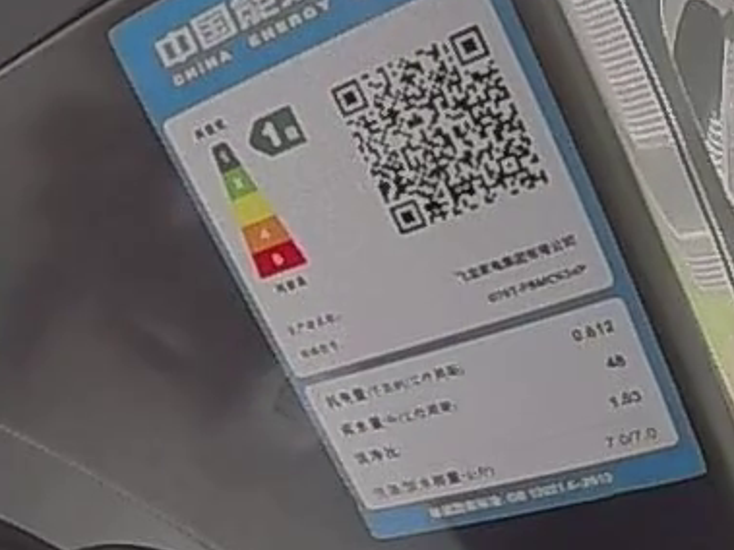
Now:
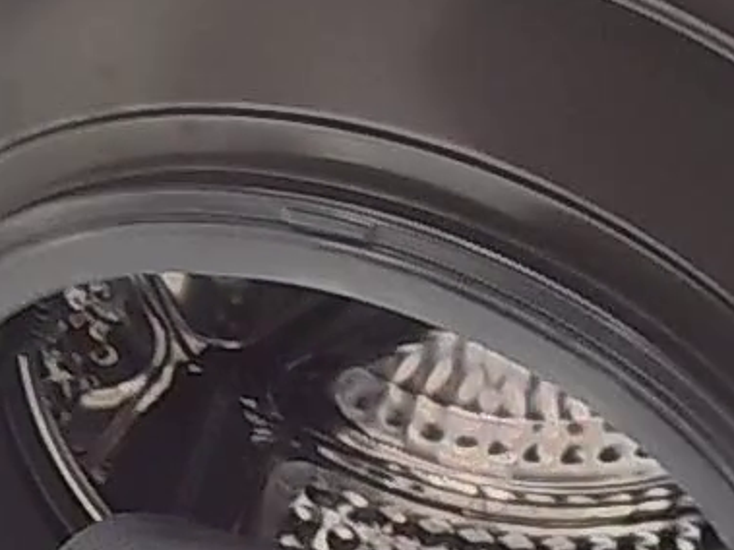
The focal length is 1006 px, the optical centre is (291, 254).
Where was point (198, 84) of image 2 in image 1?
out of view
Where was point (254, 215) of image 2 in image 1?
out of view
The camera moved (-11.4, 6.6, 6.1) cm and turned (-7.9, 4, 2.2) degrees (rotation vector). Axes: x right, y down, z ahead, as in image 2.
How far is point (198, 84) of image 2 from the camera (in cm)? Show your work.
Match in image 1: out of view, so can't triangulate
Depth ≈ 21.5 cm
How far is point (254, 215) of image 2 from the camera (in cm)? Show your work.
Match in image 1: out of view, so can't triangulate
Depth ≈ 22.3 cm
